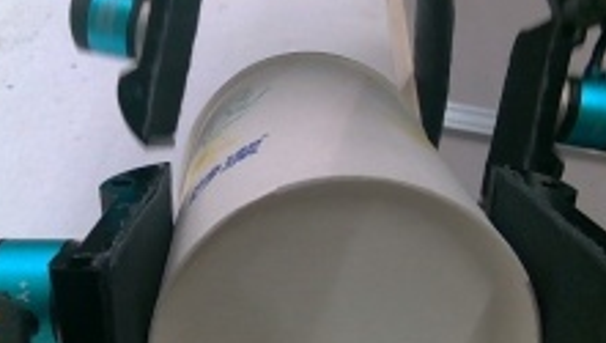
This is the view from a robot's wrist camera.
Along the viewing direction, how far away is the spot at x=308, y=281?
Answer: approximately 0.079 metres
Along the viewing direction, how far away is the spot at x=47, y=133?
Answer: approximately 0.273 metres
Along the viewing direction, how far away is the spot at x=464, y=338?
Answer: approximately 0.081 metres
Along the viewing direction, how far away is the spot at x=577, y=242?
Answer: approximately 0.080 metres
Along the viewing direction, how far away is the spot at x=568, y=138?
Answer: approximately 0.128 metres
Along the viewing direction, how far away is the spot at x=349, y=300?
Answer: approximately 0.079 metres
